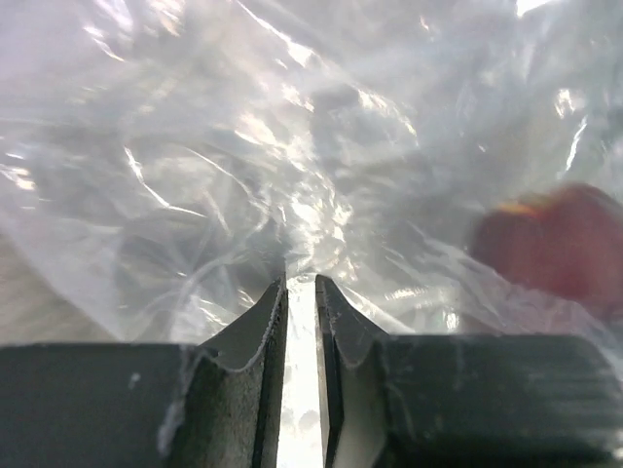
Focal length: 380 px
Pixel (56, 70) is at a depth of 9.9 centimeters.
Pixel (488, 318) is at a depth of 17.4 centimeters.
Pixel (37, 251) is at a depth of 10.9 centimeters.
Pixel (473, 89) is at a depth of 15.3 centimeters.
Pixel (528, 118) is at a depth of 16.1 centimeters.
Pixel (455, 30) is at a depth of 14.5 centimeters.
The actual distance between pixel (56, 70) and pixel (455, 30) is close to 13.5 centimeters.
